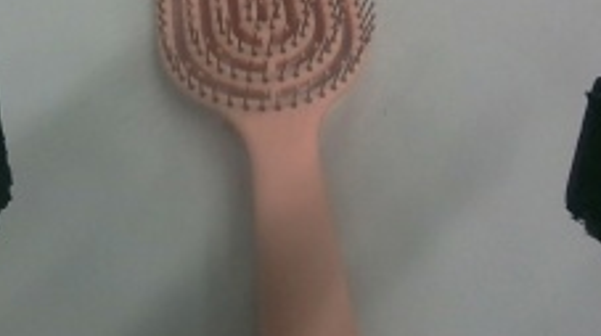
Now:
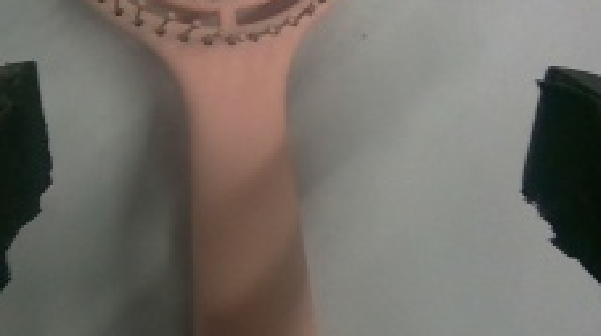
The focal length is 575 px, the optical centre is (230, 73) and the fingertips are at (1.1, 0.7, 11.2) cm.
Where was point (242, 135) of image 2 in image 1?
[288, 173]
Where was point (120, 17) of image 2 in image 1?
[204, 98]
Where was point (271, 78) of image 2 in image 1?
[307, 132]
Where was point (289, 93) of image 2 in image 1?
[324, 149]
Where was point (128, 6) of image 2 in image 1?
[209, 90]
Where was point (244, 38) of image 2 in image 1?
[287, 106]
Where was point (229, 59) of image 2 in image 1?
[277, 120]
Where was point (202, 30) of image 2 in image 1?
[258, 102]
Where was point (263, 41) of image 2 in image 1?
[301, 107]
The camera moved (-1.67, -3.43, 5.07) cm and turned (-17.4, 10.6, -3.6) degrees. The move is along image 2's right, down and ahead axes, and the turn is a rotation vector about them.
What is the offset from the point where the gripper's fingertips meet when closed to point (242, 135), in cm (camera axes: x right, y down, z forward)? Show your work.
In image 1: (288, 173)
Lens distortion: small
With the camera's turn undone = (288, 173) rotated by (17.4, -10.6, 3.6) degrees = (180, -3)
Disparity in y = -3 − 135 = -138 px
Pixels from centre = -3 − 73 = -76 px
Depth = (focal length × move down − pixels from centre × move ahead) ÷ disparity = (575 × (-3.43) − (-76) × 5.07) ÷ (-138) = (-1972.25 − (-385.32)) ÷ (-138) = -1586.93 ÷ (-138) = 11.5 cm
Right of the camera = (x − centre x) × depth ÷ focal length = (242 − 230) × 11.5 ÷ 575 = 0.2 cm
Down from the camera = (y − centre y) × depth ÷ focal length = (135 − 73) × 11.5 ÷ 575 = 1.2 cm
From the fingertips = (right, down, depth) − fingertips = (0.2, 1.2, 11.5) − (1.1, 0.7, 11.2) = (-0.9, 0.5, 0.3) cm
Would the fingertips close on that exact spot? yes
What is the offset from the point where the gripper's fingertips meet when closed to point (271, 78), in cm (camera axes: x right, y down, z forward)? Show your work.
In image 1: (307, 132)
Lens distortion: small
With the camera's turn undone = (307, 132) rotated by (17.4, -10.6, 3.6) degrees = (201, -43)
Disparity in y = -43 − 78 = -121 px
Pixels from centre = -43 − 73 = -116 px
Depth = (focal length × move down − pixels from centre × move ahead) ÷ disparity = (575 × (-3.43) − (-116) × 5.07) ÷ (-121) = (-1972.25 − (-588.12)) ÷ (-121) = -1384.13 ÷ (-121) = 11.4 cm
Right of the camera = (x − centre x) × depth ÷ focal length = (271 − 230) × 11.4 ÷ 575 = 0.8 cm
Down from the camera = (y − centre y) × depth ÷ focal length = (78 − 73) × 11.4 ÷ 575 = 0.1 cm
From the fingertips = (right, down, depth) − fingertips = (0.8, 0.1, 11.4) − (1.1, 0.7, 11.2) = (-0.3, -0.6, 0.2) cm
Would the fingertips close on that exact spot? yes
